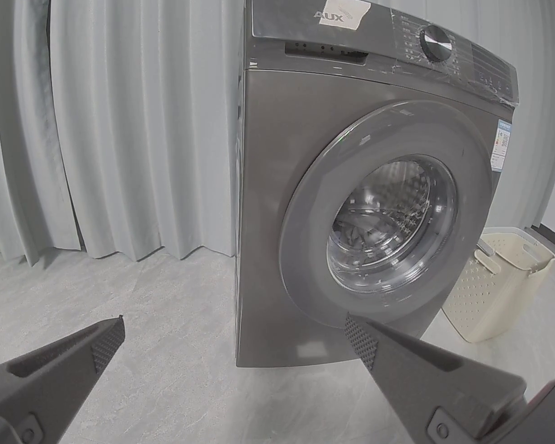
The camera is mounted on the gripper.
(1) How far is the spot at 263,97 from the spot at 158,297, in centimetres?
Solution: 79.9 cm
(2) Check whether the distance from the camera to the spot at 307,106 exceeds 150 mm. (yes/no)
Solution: yes
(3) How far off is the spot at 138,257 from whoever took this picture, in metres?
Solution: 0.930 m
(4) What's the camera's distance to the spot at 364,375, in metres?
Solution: 0.632 m
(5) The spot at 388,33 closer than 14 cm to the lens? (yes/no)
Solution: no
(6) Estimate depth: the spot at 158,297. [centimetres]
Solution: 79.0 cm
